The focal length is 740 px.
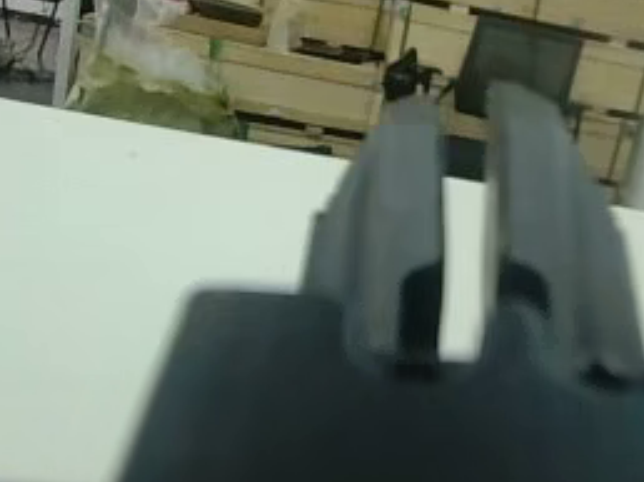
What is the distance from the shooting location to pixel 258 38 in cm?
315.6

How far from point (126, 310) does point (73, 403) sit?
0.077 metres

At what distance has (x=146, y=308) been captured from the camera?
37.3 cm

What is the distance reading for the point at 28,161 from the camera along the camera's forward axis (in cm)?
56.7

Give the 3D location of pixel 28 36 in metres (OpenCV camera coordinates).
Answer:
(-1.473, -1.053, 4.008)

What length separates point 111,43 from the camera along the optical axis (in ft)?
7.230

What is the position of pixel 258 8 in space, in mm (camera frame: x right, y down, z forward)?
(-271, -985, 3150)

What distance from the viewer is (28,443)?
0.272m

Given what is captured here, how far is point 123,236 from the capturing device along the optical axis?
0.456 meters

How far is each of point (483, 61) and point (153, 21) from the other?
1.281 metres

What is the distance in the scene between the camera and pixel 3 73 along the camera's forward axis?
375.1 cm

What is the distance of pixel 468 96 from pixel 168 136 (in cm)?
234.5

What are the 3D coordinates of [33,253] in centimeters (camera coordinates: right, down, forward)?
(-14.7, 0.5, 42.0)

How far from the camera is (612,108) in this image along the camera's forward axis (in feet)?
10.106

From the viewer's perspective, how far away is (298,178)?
633mm
